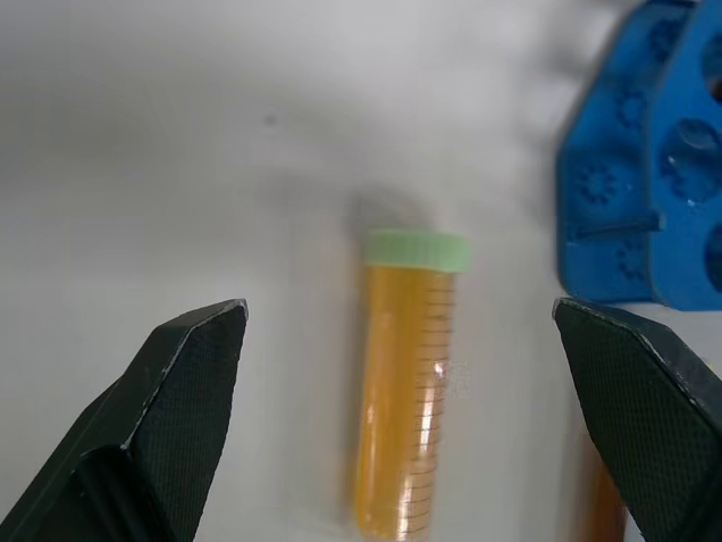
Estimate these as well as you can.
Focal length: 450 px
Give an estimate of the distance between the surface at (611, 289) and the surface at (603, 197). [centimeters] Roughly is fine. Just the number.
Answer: 4
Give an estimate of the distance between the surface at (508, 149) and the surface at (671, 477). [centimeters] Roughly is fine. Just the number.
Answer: 15
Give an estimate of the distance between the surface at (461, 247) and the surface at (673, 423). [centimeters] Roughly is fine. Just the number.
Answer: 10
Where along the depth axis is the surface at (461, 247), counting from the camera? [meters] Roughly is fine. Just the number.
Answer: 0.15
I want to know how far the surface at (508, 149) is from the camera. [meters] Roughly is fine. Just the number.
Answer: 0.19
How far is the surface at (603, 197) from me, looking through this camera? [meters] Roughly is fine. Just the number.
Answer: 0.18
